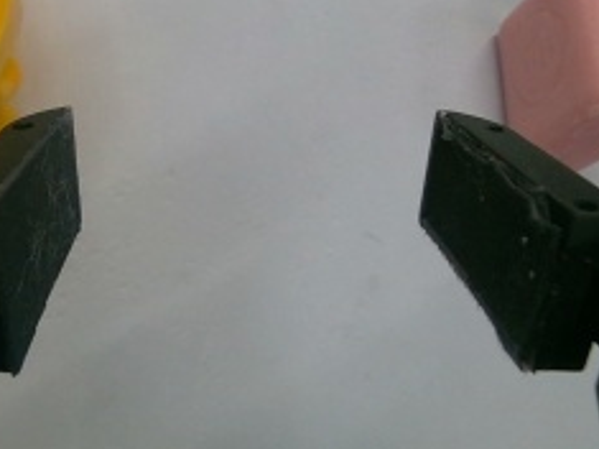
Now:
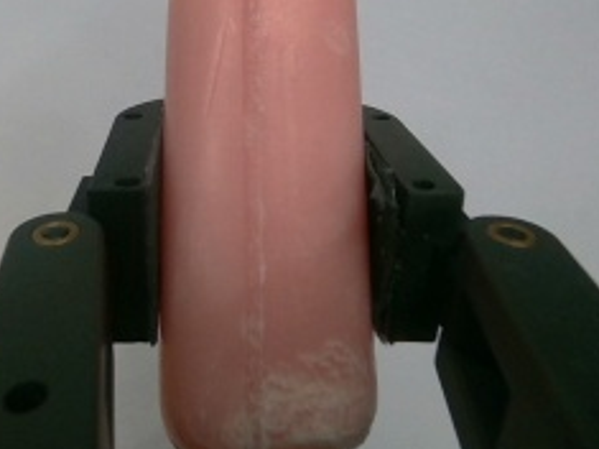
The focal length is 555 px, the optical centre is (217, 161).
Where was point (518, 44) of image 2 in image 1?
out of view
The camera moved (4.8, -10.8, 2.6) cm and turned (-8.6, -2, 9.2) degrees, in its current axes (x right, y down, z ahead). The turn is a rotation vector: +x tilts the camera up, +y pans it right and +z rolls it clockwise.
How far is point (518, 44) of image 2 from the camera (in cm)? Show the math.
Match in image 1: out of view, so can't triangulate
Estimated depth: about 23.0 cm
